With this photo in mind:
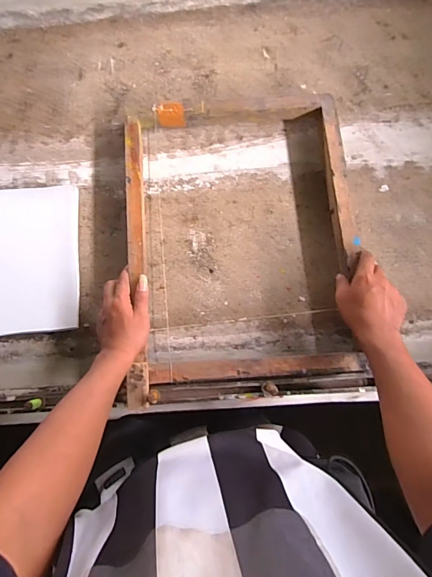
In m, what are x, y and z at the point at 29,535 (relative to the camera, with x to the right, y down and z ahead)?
(-0.177, 0.224, 0.378)

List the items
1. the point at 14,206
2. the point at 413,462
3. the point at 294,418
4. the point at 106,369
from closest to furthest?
the point at 413,462 < the point at 106,369 < the point at 14,206 < the point at 294,418

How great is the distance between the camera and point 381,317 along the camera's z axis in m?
0.587

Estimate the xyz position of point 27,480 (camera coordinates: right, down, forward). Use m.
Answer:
(-0.196, 0.192, 0.410)

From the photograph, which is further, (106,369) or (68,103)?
(68,103)

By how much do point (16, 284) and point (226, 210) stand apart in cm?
40.6

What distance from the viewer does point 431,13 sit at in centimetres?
75.9

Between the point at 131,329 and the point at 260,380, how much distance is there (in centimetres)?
22.1

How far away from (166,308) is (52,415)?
0.846 ft

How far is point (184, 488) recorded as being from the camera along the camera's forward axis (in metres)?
0.437

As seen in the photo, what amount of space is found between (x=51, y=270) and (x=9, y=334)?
13.1 cm

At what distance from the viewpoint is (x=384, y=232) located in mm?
713

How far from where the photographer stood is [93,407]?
50.3cm

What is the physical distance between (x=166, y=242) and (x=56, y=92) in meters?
0.398

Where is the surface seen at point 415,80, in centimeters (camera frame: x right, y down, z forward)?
(39.7, -42.4, 74.1)

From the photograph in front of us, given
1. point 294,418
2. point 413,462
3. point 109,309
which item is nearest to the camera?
point 413,462

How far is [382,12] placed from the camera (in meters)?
0.756

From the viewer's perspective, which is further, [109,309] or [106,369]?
[109,309]

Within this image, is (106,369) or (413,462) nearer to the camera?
(413,462)

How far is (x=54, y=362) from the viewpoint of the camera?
657 millimetres

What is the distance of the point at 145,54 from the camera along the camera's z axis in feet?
2.418

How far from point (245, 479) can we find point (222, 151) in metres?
0.555

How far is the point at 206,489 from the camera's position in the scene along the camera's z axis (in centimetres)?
43.4
